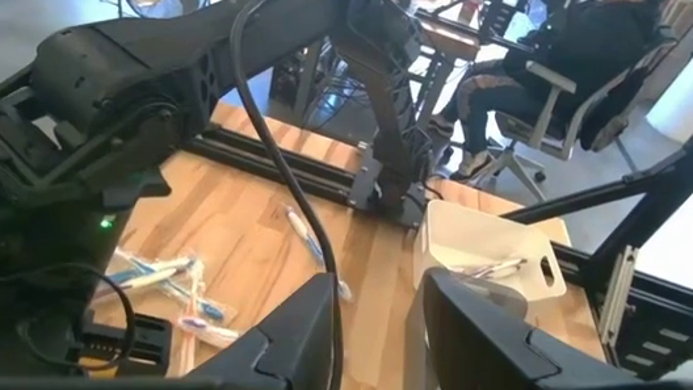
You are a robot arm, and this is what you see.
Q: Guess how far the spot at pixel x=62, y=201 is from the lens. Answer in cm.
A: Approximately 22.0cm.
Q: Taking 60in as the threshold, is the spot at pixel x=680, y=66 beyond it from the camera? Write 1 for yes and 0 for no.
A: 1
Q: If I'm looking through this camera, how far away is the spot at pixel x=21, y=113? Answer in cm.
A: Looks like 21.7cm.
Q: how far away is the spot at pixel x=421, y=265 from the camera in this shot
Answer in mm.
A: I'd estimate 580mm.
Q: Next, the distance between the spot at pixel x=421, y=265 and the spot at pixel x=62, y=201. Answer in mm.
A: Estimated: 449mm.
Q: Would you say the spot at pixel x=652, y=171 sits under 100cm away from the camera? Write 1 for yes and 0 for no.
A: 1
